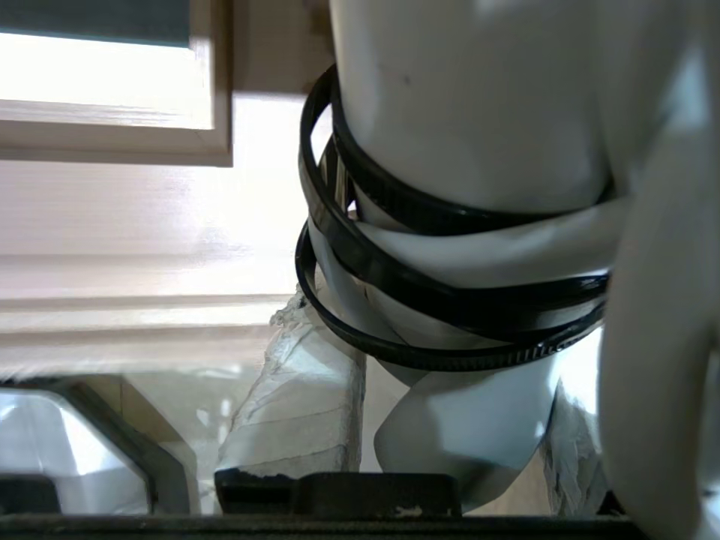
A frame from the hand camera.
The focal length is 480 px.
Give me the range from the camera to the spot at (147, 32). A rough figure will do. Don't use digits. fifty-one centimetres
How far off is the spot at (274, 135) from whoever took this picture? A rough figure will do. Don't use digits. fifty-four centimetres
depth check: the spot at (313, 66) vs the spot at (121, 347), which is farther the spot at (313, 66)
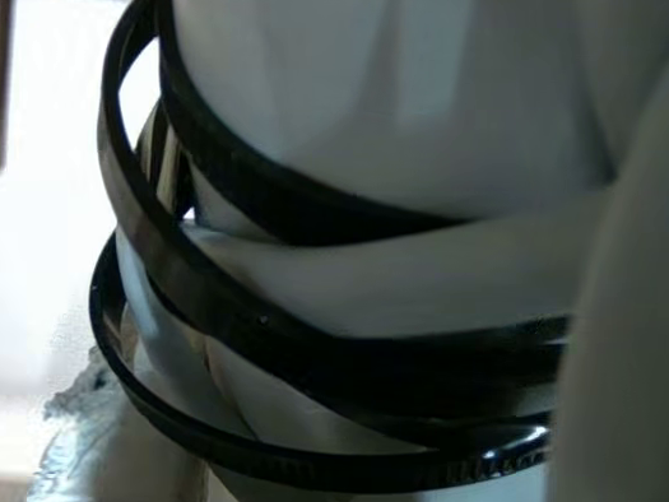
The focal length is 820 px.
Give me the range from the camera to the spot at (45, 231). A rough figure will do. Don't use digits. thirty-four centimetres
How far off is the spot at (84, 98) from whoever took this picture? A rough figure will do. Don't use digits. thirty-five centimetres
